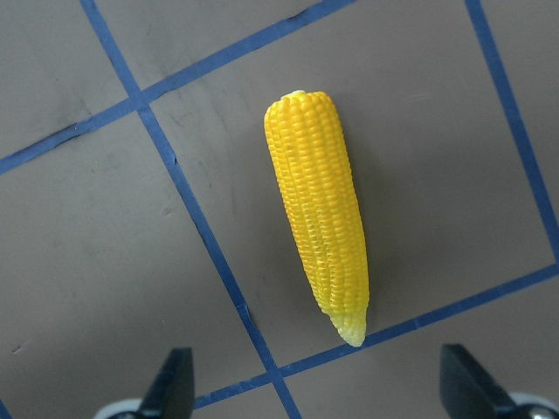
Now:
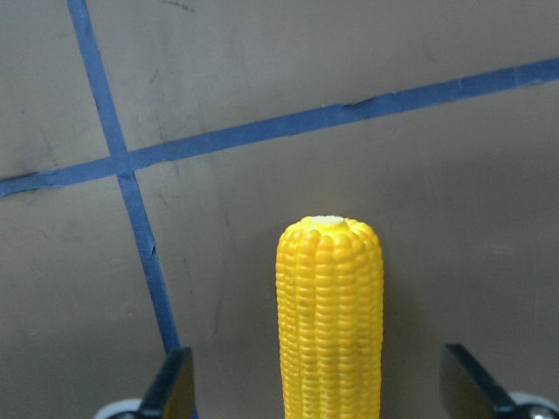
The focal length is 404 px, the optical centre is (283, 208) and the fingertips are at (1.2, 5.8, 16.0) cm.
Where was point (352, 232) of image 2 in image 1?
[311, 93]
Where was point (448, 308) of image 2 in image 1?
[396, 150]
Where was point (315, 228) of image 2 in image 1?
[285, 96]
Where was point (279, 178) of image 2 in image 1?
[254, 83]
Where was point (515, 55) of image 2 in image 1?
out of view
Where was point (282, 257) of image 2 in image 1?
[268, 125]
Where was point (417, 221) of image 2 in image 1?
[359, 89]
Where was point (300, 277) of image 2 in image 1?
[283, 129]
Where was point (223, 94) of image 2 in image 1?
[201, 31]
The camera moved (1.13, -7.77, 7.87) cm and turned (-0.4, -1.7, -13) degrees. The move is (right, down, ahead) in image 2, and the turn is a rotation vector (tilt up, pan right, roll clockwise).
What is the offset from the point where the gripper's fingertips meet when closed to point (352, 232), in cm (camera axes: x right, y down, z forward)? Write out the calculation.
In image 1: (311, 93)
Lens distortion: small
Without the rotation = (311, 93) rotated by (0.4, 1.7, 13) degrees = (349, 100)
Disparity in y = 100 - 232 = -132 px
Pixels from centre = 100 - 208 = -108 px
Depth = (focal length × move down - pixels from centre × move ahead) / disparity = (404 × (-7.77) - (-108) × 7.87) / (-132) = (-3139.08 - (-849.96)) / (-132) = -2289.12 / (-132) = 17.3 cm
Right of the camera = (x - centre x) × depth / focal length = (352 - 283) × 17.3 / 404 = 3.0 cm
Down from the camera = (y - centre y) × depth / focal length = (232 - 208) × 17.3 / 404 = 1.0 cm
Offset = (right, down, depth) - fingertips = (3.0, 1.0, 17.3) - (1.2, 5.8, 16.0) = (1.8, -4.8, 1.3) cm
Is that point where the fingertips would close? no
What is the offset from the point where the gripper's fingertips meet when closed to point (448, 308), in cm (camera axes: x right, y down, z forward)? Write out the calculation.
In image 1: (396, 150)
Lens distortion: small
Without the rotation = (396, 150) rotated by (0.4, 1.7, 13) degrees = (420, 175)
Disparity in y = 175 - 308 = -133 px
Pixels from centre = 175 - 208 = -33 px
Depth = (focal length × move down - pixels from centre × move ahead) / disparity = (404 × (-7.77) - (-33) × 7.87) / (-133) = (-3139.08 - (-259.71)) / (-133) = -2879.37 / (-133) = 21.6 cm
Right of the camera = (x - centre x) × depth / focal length = (448 - 283) × 21.6 / 404 = 8.8 cm
Down from the camera = (y - centre y) × depth / focal length = (308 - 208) × 21.6 / 404 = 5.3 cm
Offset = (right, down, depth) - fingertips = (8.8, 5.3, 21.6) - (1.2, 5.8, 16.0) = (7.6, -0.5, 5.6) cm
Is that point where the fingertips would close? no
